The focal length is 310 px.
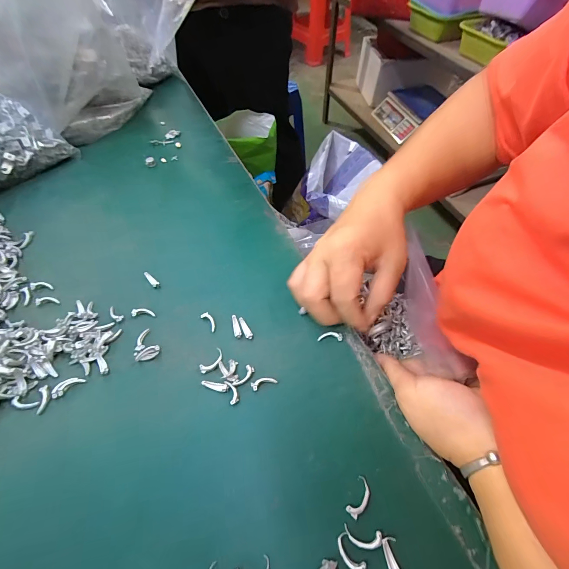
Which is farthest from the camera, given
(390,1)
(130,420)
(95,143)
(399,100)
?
(399,100)

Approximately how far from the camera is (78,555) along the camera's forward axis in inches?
7.25

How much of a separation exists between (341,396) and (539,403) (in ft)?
0.405

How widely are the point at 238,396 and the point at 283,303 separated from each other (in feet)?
0.292

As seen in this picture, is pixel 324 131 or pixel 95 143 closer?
pixel 95 143

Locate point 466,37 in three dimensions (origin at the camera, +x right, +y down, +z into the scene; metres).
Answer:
(0.505, -0.684, 0.855)

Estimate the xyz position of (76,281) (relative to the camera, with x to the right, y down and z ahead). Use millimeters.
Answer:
(-203, -3, 301)

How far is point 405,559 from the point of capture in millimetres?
183

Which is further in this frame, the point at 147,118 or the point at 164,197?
the point at 147,118

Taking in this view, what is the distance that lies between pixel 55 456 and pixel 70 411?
3.0 centimetres

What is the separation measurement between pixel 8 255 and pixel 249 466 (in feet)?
1.041

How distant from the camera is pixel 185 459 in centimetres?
21.3

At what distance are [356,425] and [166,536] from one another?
139 mm

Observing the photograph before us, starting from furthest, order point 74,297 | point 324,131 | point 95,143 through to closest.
point 324,131 > point 95,143 > point 74,297

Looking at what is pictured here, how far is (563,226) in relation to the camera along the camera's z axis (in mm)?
156

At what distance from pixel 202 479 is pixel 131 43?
2.094ft

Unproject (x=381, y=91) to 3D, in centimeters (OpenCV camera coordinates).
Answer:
(42.7, -84.5, 135.5)

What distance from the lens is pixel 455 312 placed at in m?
0.212

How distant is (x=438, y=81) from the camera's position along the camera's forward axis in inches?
52.88

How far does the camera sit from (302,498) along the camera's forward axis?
201 millimetres

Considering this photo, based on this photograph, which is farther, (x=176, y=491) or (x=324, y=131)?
(x=324, y=131)

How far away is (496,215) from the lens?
7.86 inches

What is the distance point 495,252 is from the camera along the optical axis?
0.634 ft
